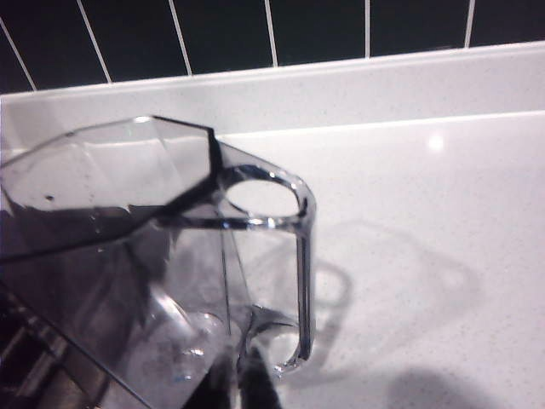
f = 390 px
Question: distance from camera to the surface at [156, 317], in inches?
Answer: Maybe 7.9 in.

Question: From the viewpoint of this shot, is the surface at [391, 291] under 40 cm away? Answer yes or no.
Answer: Yes

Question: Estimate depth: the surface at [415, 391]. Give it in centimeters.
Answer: Close to 15.4 cm.

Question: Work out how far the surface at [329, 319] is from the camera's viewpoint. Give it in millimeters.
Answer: Looks like 186 mm.

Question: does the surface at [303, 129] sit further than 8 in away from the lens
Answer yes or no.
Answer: Yes

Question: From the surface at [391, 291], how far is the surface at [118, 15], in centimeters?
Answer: Somewhere around 30.2 cm.

